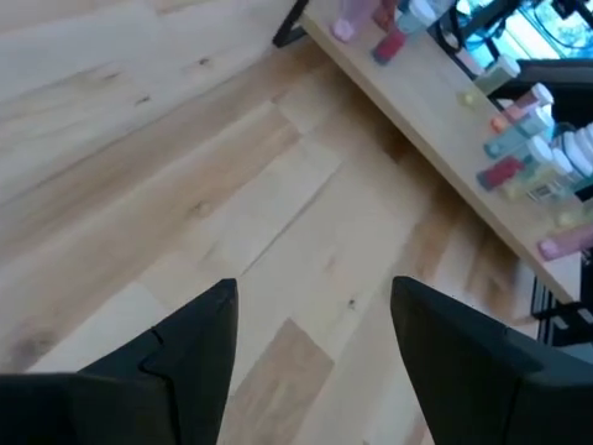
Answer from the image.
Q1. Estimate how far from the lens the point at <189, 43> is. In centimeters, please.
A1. 33.6 cm

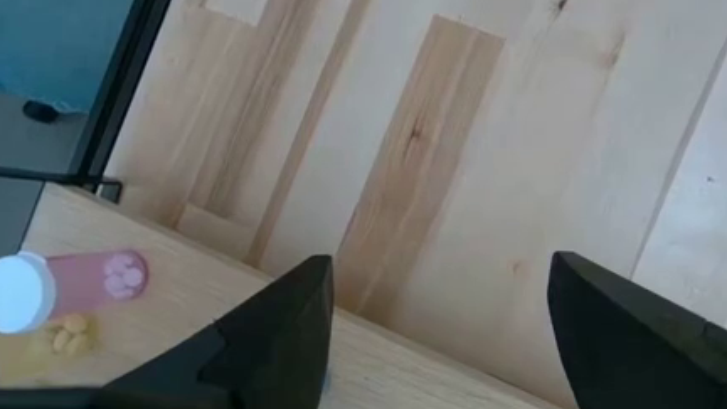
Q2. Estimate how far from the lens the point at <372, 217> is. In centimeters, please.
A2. 27.5 cm

